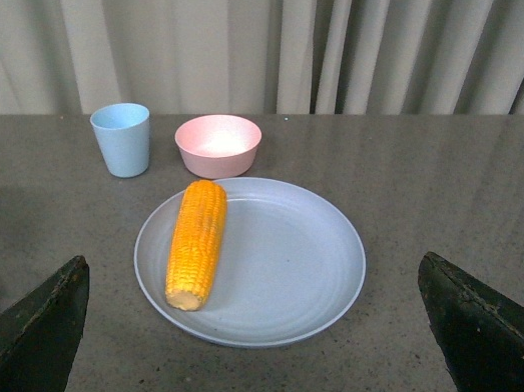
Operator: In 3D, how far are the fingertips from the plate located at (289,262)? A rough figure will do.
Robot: 32 cm
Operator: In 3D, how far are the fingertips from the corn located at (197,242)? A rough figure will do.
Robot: 28 cm
